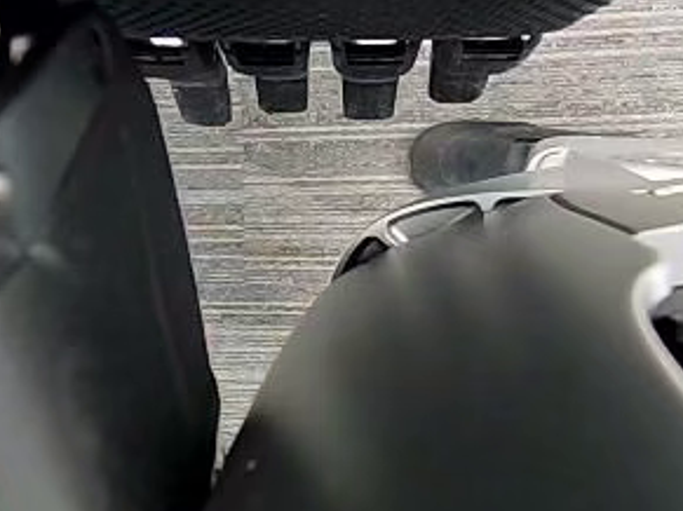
Tell me the distance from the viewpoint to point [461, 287]. [meters] Tell me briefly. Maybe 0.103 meters.
What's the camera depth reading for point [167, 277]? [meters] Tell me briefly. 0.066 meters or so.
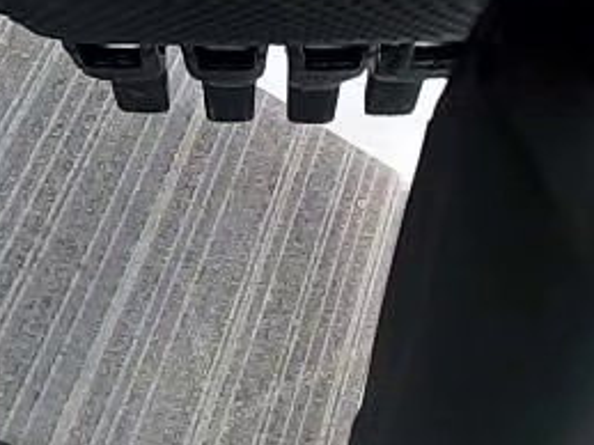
Tell me the distance from the viewpoint to point [297, 381]. [meters] Tell me briefly. Maybe 0.698 meters.
What's the camera depth reading for point [370, 173]? [meters] Tell me briefly. 0.807 meters or so.
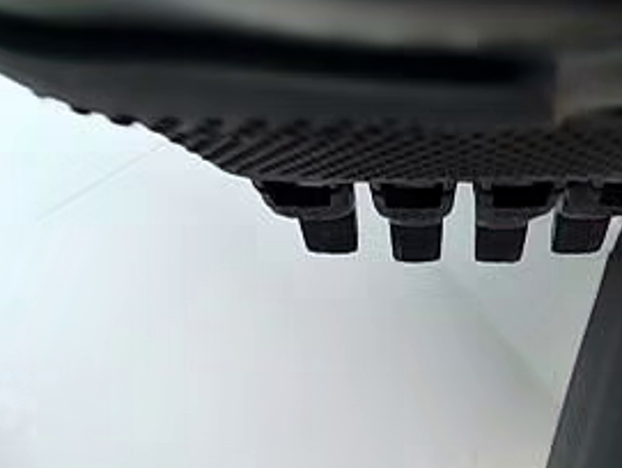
Tell me the distance from the viewpoint to point [230, 134]. [meters] Tell me briefly. Maybe 0.068 meters.
What's the camera depth reading for point [393, 131]? [meters] Tell me briefly. 0.063 meters or so.
